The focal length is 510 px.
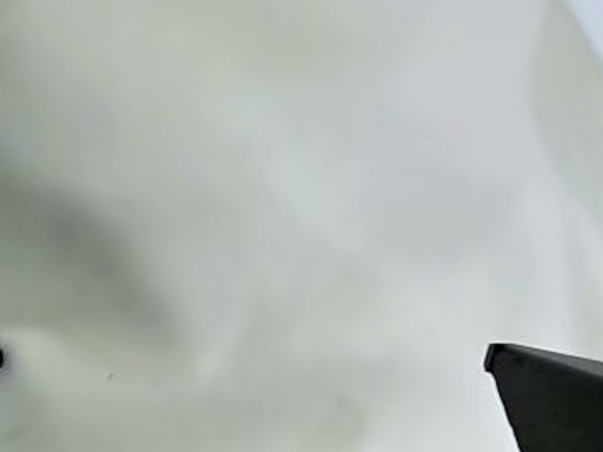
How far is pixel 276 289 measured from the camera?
11.4 cm

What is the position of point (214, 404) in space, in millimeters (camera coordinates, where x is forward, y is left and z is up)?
(104, 19, -38)

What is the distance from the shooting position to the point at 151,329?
0.325ft

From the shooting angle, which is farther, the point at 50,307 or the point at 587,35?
the point at 587,35

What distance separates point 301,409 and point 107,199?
0.063 m

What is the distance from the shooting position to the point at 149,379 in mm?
98

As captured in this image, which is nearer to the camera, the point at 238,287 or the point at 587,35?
the point at 238,287

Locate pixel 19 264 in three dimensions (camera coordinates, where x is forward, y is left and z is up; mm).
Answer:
(89, 52, -7)

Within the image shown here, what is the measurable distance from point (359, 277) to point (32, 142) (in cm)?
7.7

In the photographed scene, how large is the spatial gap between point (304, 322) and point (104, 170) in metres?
0.054

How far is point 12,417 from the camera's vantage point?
0.085 meters

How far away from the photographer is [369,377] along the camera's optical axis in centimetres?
12.4

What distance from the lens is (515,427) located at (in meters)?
0.090

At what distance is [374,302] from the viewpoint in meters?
0.128

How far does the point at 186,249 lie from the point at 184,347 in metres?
0.021

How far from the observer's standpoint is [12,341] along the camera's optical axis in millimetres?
88

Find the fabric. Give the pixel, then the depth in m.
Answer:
(251, 226), 0.113 m
